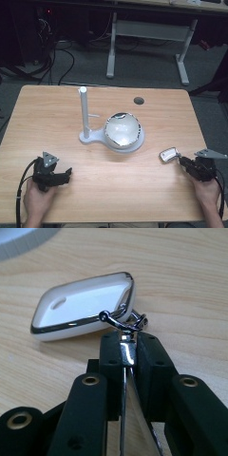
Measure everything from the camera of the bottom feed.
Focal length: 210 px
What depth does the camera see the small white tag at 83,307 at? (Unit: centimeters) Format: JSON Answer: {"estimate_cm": 13.3}
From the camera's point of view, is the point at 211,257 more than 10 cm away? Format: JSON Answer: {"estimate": true}
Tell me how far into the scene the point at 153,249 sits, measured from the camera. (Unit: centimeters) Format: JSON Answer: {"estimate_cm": 18.8}
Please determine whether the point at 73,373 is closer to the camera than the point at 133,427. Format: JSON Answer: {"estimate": false}
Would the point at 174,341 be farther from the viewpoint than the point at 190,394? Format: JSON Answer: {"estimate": true}
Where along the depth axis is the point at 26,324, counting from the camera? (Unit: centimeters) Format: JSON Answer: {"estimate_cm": 14.9}
